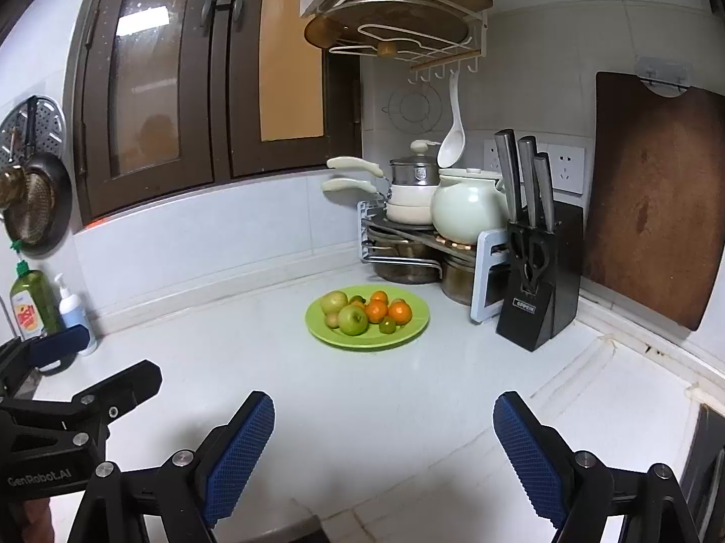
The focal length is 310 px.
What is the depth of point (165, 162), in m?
0.53
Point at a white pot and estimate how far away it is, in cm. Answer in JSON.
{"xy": [467, 201], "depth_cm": 48.0}
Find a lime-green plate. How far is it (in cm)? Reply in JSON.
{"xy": [372, 340], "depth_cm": 48.5}
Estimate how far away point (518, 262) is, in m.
0.44
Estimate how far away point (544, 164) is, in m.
0.30
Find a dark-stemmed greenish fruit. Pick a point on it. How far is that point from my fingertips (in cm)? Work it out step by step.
Where the fingertips would meet: at (386, 390), depth ≈ 12.9 cm
Dark-stemmed greenish fruit: at (352, 319), depth ≈ 49.7 cm
Forward = object depth − fingertip depth = 49.7 − 12.9 = 36.8 cm
Right of the fingertips ≈ -5.1 cm
Down from the fingertips ≈ -1.3 cm
Total distance = √(forward² + right² + down²) = √(36.8² + (-5.1)² + (-1.3)²) = 37.2 cm
